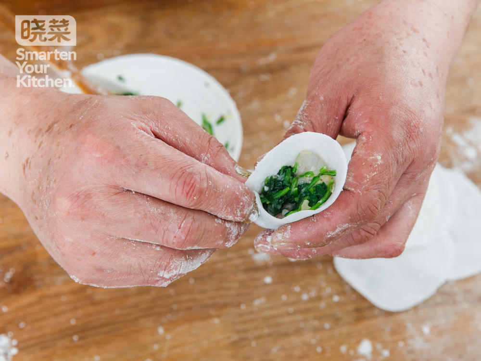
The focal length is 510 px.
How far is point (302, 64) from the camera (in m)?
0.48
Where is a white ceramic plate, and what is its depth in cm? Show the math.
Pixel: (173, 88)
Edges: (92, 64), (239, 119)
Span in the image = √((239 − 92)² + (119 − 64)²) = 157 px
Real span ≈ 13.5 cm
Depth = focal length × real span / span in the image = 510 × 13.5 / 157 = 43.9 cm
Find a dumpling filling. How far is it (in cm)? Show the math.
Pixel: (297, 186)
Edges: (263, 205), (334, 170)
Span in the image = √((334 − 263)² + (205 − 170)²) = 79 px
Real span ≈ 4.8 cm
Depth = focal length × real span / span in the image = 510 × 4.8 / 79 = 31.0 cm
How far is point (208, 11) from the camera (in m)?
0.50
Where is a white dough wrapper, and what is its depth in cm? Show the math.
Pixel: (400, 275)
Edges: (349, 284), (452, 265)
Span in the image = √((452 − 349)² + (284 − 265)²) = 105 px
Real span ≈ 8.6 cm
Depth = focal length × real span / span in the image = 510 × 8.6 / 105 = 41.8 cm
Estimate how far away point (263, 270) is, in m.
0.42
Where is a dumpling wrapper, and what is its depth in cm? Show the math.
Pixel: (288, 159)
Edges: (251, 219), (336, 141)
Span in the image = √((336 − 251)² + (219 − 141)²) = 115 px
Real span ≈ 6.8 cm
Depth = focal length × real span / span in the image = 510 × 6.8 / 115 = 30.2 cm
